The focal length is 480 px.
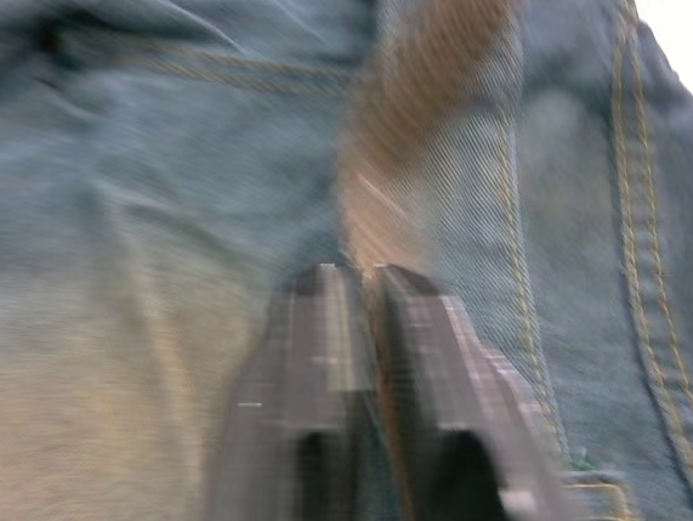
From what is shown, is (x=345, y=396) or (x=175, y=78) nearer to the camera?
(x=345, y=396)

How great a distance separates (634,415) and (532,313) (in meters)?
0.029

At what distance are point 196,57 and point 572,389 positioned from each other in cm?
12.7

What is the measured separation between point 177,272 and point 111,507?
0.048 meters

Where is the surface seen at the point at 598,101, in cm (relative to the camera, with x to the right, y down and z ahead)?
(6.8, -4.3, 12.8)

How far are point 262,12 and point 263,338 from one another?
0.106 meters

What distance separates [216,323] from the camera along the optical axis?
4.09 inches

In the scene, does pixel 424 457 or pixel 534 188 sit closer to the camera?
pixel 424 457

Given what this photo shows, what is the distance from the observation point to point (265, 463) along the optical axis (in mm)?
54

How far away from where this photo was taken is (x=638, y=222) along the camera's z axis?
121 millimetres

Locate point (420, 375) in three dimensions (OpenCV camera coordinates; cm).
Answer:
(1.0, 1.6, 6.5)

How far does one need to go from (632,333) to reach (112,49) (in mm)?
152

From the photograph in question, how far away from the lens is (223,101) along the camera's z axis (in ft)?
0.422

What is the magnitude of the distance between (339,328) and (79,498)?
61 mm

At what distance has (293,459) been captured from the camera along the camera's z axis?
0.180ft

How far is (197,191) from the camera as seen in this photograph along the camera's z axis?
11.7 centimetres

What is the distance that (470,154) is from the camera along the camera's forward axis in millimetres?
118

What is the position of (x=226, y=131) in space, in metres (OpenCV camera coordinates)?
(-0.032, -0.034, 0.125)

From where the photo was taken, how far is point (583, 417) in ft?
0.330

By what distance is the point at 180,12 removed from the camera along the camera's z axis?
0.129 m
